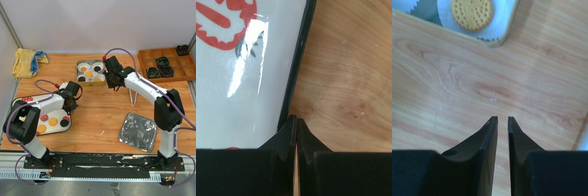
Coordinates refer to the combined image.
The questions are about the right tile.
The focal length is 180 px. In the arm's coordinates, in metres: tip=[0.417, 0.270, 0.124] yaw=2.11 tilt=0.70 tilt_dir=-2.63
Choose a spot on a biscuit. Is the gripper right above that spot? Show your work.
Biscuit: at (472, 14)
Going straight down, the gripper lands at: (504, 99)
Gap right in the picture ≈ -0.037 m
Gap up in the picture ≈ 0.104 m
Picture right, in the arm's axes = (cos(yaw), sin(yaw)) = (cos(2.11), sin(2.11)) = (-0.513, 0.858)
Picture up, in the arm's axes = (-sin(yaw), cos(yaw)) = (-0.858, -0.513)
Move = gap right × picture right + gap up × picture up = -0.037 × (-0.513, 0.858) + 0.104 × (-0.858, -0.513) = (-0.070, -0.085) m
Goal = tip + move = (0.417, 0.270) + (-0.070, -0.085) = (0.347, 0.185) m
Length of the move = √((-0.070)² + (-0.085)²) = 0.110 m
Lined up (within 0.02 m)? 0.110 ≥ 0.02, so no
